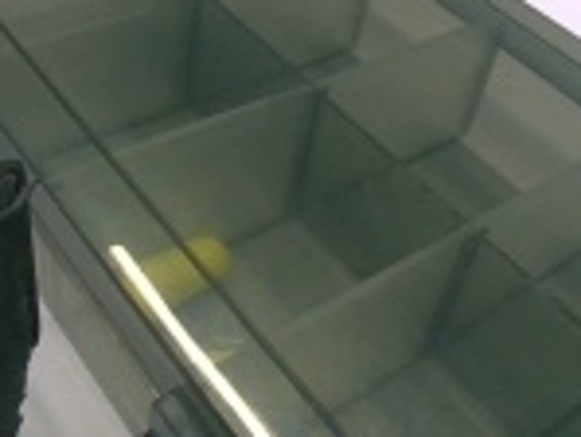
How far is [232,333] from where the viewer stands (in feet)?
0.430

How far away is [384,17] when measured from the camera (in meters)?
0.248

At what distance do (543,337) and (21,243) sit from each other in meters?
0.101

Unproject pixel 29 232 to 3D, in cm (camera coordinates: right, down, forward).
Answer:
(-2.7, 0.1, 8.7)

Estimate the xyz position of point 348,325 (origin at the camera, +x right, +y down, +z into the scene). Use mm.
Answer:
(10, 19, 151)

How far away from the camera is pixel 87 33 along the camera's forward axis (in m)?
0.197

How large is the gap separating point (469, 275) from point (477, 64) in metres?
0.077

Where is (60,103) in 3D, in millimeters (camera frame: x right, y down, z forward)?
(-44, -22, 162)

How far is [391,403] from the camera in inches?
7.05

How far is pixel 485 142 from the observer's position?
9.16 inches

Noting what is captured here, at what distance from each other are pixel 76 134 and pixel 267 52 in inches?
2.23

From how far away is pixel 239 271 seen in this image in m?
0.198

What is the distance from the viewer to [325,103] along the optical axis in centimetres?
18.4

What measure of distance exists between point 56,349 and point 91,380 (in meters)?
0.011

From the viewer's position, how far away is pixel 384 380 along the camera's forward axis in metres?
0.182

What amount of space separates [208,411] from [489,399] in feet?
0.258

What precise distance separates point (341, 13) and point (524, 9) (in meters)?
0.057

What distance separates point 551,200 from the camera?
0.176m
